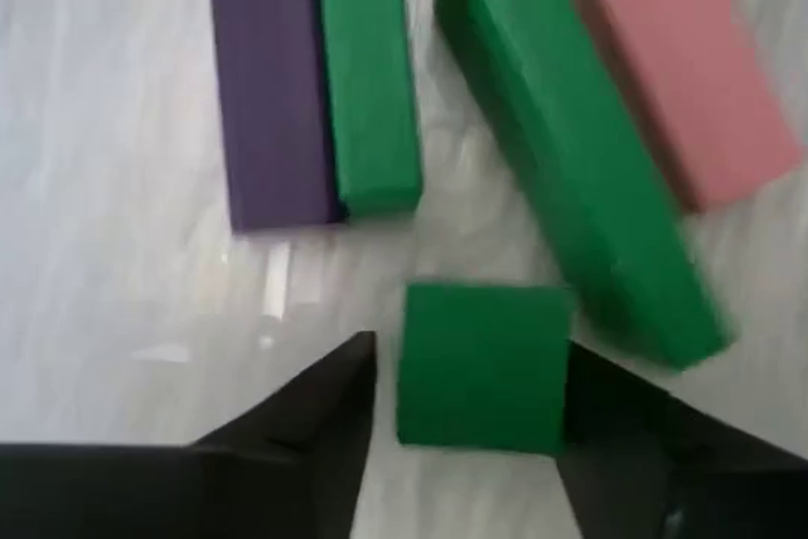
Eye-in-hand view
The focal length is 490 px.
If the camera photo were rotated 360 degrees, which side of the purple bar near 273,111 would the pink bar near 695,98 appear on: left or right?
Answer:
right
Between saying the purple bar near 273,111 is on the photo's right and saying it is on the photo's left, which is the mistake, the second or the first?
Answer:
the first
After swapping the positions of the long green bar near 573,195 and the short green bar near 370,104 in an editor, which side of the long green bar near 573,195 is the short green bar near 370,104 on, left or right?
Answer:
right
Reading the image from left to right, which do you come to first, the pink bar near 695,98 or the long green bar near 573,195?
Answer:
the long green bar
